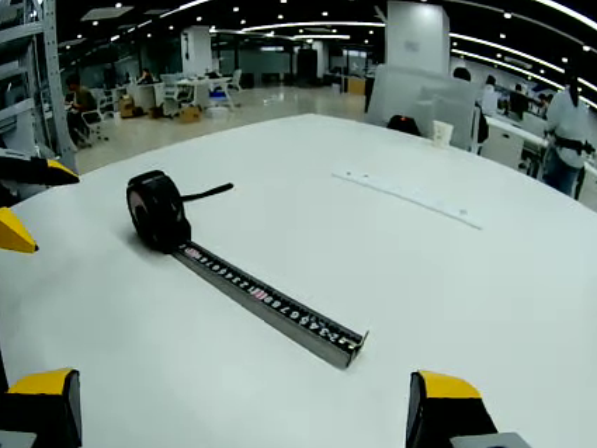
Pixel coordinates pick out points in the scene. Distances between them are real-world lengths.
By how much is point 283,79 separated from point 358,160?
16.932ft

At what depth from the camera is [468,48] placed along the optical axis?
4434 mm

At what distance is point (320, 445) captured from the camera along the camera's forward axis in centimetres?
15.5

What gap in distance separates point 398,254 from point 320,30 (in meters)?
5.873

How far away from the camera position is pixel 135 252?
1.035ft

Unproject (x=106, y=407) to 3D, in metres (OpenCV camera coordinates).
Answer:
(-0.131, 0.134, 0.149)

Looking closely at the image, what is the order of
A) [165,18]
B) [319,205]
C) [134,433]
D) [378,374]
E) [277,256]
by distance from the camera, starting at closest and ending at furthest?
1. [134,433]
2. [378,374]
3. [277,256]
4. [319,205]
5. [165,18]

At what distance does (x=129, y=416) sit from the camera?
0.490ft

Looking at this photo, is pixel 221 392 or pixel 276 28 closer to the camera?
pixel 221 392

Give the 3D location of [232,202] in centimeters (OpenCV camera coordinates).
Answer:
(-9.9, -3.2, 44.0)

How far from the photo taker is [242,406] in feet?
0.574

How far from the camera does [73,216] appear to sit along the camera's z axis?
381 millimetres

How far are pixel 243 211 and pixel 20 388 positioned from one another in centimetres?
37.4

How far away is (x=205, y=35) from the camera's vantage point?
4759 millimetres

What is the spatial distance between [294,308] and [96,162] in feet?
10.616

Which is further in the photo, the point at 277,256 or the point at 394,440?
the point at 277,256

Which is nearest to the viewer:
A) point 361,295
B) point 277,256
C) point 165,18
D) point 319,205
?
point 361,295

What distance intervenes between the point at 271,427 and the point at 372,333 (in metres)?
0.120

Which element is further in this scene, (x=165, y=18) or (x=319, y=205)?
(x=165, y=18)

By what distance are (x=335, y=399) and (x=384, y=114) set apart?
118.3cm

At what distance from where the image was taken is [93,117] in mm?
3390

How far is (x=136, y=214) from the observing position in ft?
1.046

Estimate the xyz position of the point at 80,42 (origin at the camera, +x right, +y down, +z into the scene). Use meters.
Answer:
(-4.097, -3.718, 3.889)
